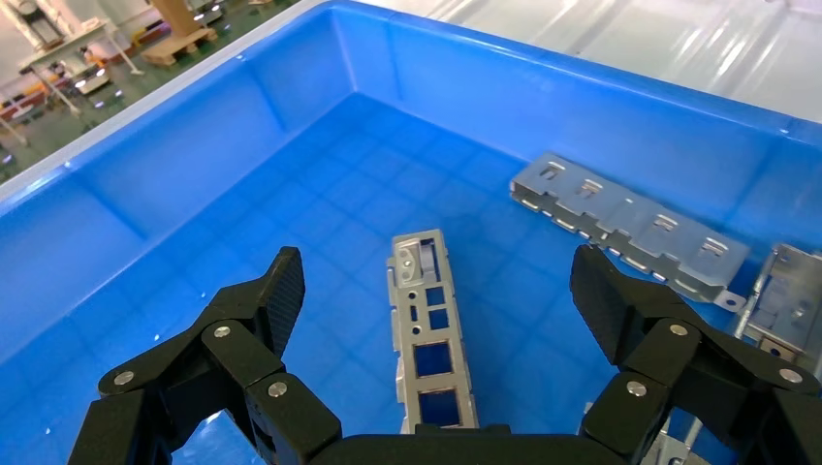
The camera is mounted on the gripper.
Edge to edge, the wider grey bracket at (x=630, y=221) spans 3.5 cm.
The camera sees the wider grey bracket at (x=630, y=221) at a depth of 21.2 cm.
